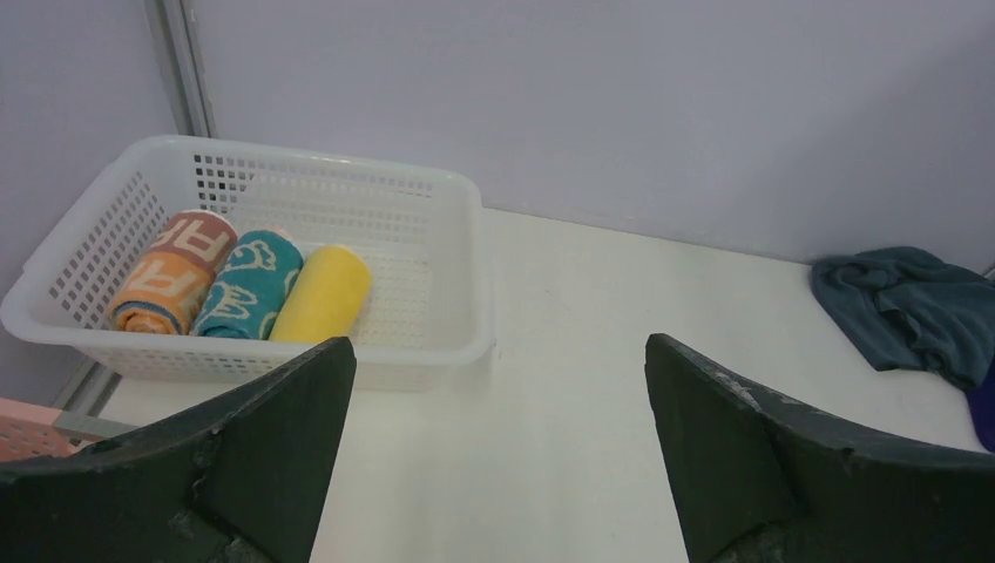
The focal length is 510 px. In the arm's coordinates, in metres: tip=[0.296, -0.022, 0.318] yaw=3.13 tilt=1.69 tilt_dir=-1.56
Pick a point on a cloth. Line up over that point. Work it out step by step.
Cloth: pixel (246, 296)
Going straight down, the gripper lands: below the picture
Error right in the picture ≈ -0.180 m
Error up in the picture ≈ 0.216 m
Picture right, in the arm's axes = (cos(yaw), sin(yaw)) = (cos(3.13), sin(3.13)) = (-1.000, 0.012)
Picture up, in the arm's axes = (-sin(yaw), cos(yaw)) = (-0.012, -1.000)
Move = error right * picture right + error up * picture up = -0.180 * (-1.000, 0.012) + 0.216 * (-0.012, -1.000) = (0.177, -0.218) m
Goal = tip + move = (0.296, -0.022) + (0.177, -0.218) = (0.473, -0.240) m
Length of the move = sqrt(0.177^2 + (-0.218)^2) = 0.281 m
Already lined up (within 0.02 m)? 0.281 >= 0.02, so no
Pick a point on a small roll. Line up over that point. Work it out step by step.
Small roll: pixel (323, 305)
Going straight down, the gripper lands: below the picture
Error right in the picture ≈ -0.117 m
Error up in the picture ≈ 0.222 m
Picture right, in the arm's axes = (cos(yaw), sin(yaw)) = (cos(3.13), sin(3.13)) = (-1.000, 0.012)
Picture up, in the arm's axes = (-sin(yaw), cos(yaw)) = (-0.012, -1.000)
Move = error right * picture right + error up * picture up = -0.117 * (-1.000, 0.012) + 0.222 * (-0.012, -1.000) = (0.114, -0.223) m
Goal = tip + move = (0.296, -0.022) + (0.114, -0.223) = (0.410, -0.245) m
Length of the move = sqrt(0.114^2 + (-0.223)^2) = 0.250 m
Already lined up (within 0.02 m)? 0.250 >= 0.02, so no
